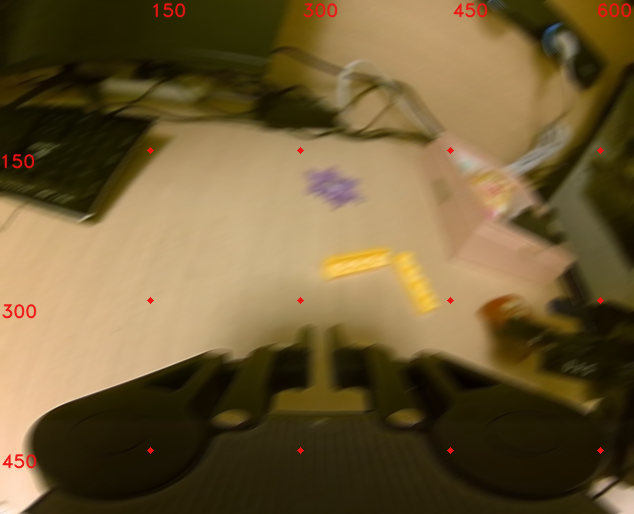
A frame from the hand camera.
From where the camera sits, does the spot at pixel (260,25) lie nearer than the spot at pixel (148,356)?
No
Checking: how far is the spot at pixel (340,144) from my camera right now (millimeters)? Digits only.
379
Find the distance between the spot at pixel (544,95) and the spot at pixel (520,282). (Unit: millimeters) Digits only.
348
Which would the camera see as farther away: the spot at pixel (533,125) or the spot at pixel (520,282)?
spot at pixel (533,125)
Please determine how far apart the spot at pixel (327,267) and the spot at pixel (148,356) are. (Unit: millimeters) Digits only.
150
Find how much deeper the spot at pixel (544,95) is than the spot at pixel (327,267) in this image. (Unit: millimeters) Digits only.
116
